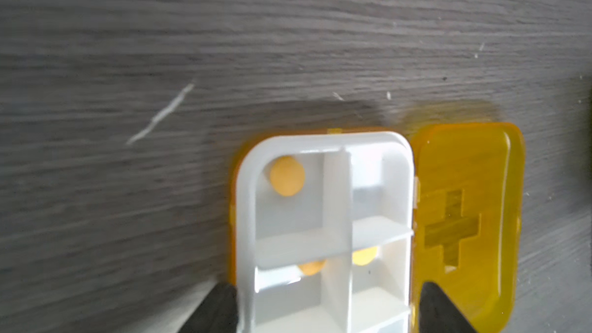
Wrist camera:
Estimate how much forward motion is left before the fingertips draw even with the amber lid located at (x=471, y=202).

Estimated 5.8 centimeters.

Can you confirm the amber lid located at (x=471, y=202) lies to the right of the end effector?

Yes

